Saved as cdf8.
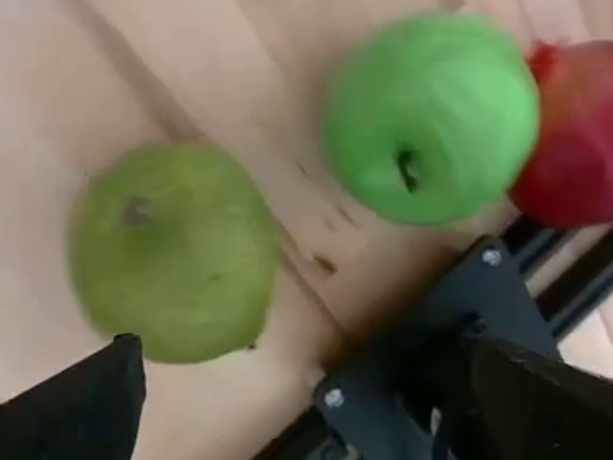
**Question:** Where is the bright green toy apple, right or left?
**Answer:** Right

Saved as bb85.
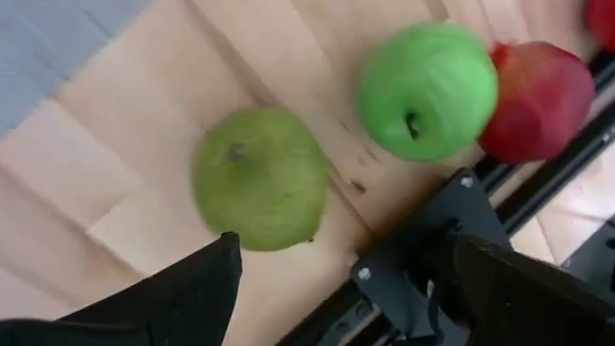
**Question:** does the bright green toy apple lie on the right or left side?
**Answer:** Right

